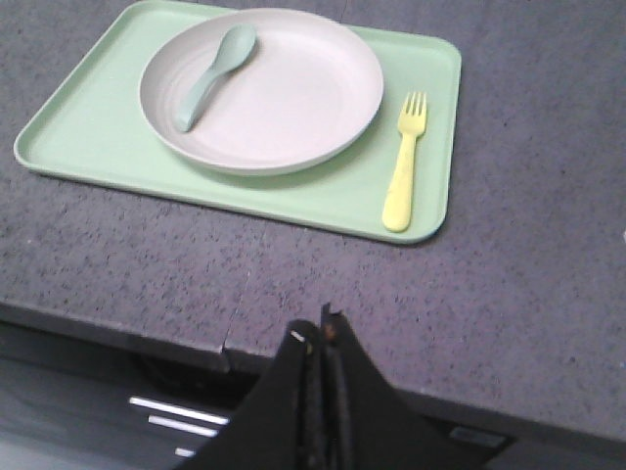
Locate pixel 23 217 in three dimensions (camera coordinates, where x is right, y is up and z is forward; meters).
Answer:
(-0.231, 0.005, 0.392)

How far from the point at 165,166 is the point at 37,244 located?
0.12 metres

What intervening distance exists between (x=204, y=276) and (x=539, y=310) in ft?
0.79

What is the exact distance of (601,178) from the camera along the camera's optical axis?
41.4cm

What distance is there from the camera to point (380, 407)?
7.6 cm

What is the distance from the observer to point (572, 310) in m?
0.34

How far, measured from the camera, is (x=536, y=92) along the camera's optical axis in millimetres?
483

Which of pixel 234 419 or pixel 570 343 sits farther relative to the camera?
pixel 570 343

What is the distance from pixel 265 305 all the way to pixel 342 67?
0.911 feet

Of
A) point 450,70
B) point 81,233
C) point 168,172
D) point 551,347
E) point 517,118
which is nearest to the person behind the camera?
point 551,347

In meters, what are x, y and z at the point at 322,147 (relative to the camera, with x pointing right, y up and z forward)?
(0.011, 0.069, 0.434)

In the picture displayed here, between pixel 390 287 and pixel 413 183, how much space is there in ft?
0.34

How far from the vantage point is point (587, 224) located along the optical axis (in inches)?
15.20

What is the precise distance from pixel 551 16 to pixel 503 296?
386 mm

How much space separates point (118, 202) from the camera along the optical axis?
1.319ft

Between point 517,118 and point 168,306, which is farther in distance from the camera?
point 517,118

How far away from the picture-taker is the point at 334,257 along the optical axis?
369mm

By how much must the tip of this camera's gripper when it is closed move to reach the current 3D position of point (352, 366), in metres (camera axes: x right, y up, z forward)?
(0.005, 0.006, -0.028)

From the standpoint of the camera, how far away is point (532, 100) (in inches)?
18.73

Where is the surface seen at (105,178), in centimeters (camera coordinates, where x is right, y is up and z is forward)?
(-17.2, 3.8, 40.6)

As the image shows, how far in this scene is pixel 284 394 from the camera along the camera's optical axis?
0.263 ft

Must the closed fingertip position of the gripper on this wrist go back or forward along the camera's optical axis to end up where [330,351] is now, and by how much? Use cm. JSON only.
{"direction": "back", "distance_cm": 2.1}

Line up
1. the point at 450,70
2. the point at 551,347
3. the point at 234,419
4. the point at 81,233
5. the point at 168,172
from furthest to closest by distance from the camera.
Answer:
the point at 450,70, the point at 168,172, the point at 81,233, the point at 551,347, the point at 234,419

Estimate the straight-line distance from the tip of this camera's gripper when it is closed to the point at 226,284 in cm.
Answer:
24.7

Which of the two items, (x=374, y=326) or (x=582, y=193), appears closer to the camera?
(x=374, y=326)

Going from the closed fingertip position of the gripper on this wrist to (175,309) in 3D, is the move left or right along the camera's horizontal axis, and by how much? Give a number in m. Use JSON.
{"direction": "left", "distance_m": 0.098}
